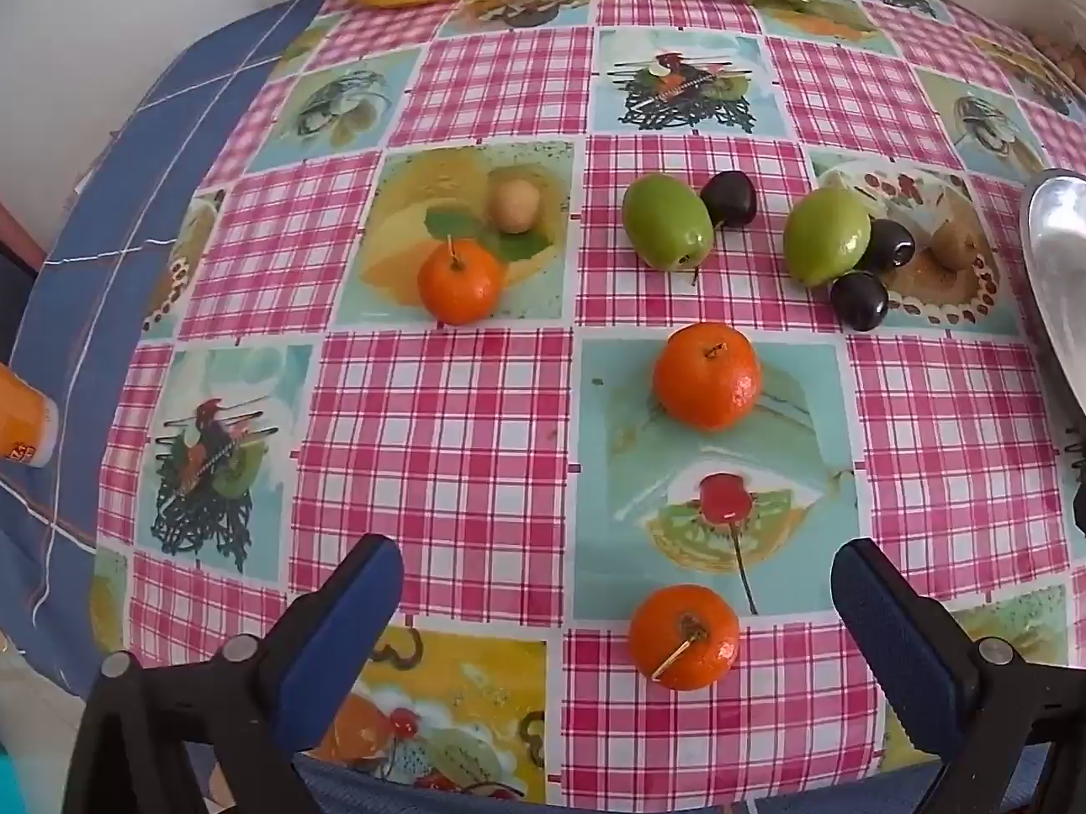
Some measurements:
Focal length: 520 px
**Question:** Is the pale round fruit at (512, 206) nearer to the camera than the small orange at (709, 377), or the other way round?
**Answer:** The small orange

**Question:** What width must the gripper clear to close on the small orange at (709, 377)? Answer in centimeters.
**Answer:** 4 cm

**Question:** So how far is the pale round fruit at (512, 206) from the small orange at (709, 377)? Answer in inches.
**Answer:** 5 in

